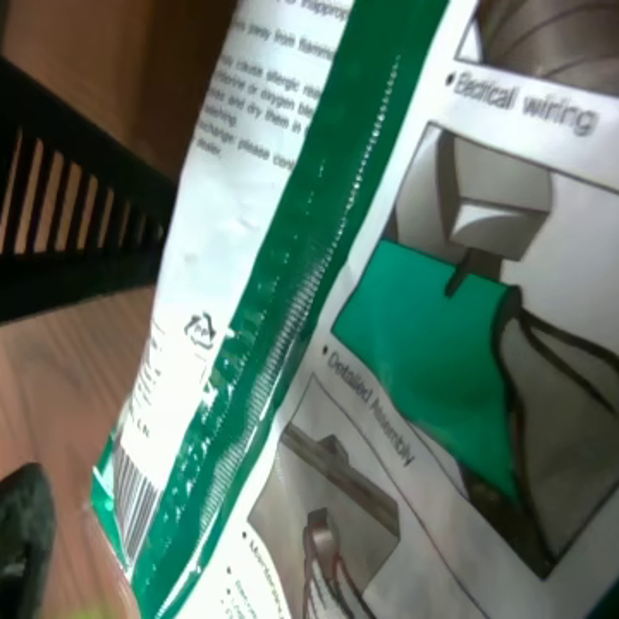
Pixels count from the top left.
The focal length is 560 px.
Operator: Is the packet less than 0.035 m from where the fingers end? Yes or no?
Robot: no
